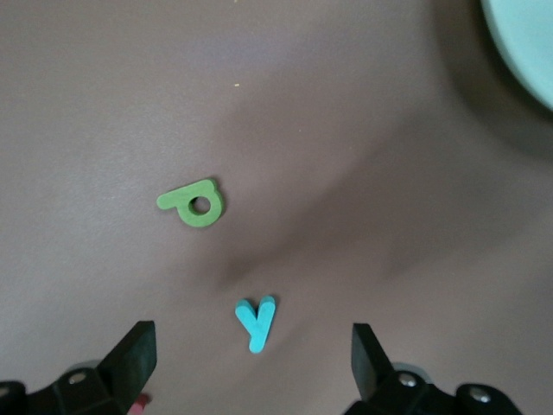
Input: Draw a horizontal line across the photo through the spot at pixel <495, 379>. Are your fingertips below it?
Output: no
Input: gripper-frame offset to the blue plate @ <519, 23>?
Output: right 13.1 centimetres, then up 15.0 centimetres, then forward 1.7 centimetres
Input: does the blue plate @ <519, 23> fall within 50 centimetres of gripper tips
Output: yes
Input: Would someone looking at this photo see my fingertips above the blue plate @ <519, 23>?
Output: no
